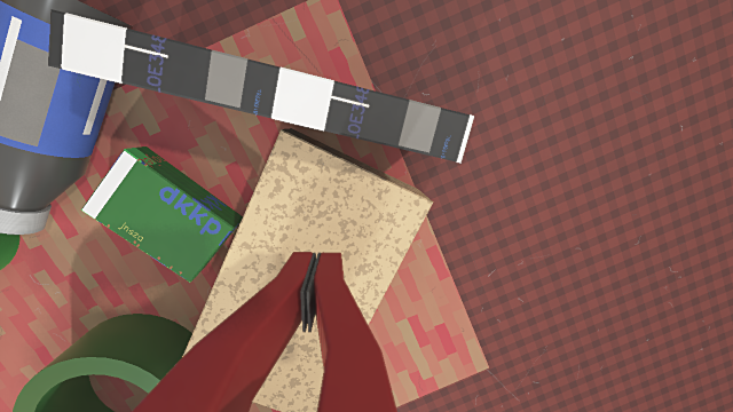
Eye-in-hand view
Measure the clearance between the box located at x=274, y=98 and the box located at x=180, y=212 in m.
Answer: 0.038
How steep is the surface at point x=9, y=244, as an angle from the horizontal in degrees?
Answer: 90
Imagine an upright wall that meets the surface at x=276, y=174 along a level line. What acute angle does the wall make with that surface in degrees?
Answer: 90
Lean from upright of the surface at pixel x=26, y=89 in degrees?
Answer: 73
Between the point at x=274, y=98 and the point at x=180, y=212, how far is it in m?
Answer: 0.116
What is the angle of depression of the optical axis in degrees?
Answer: 77
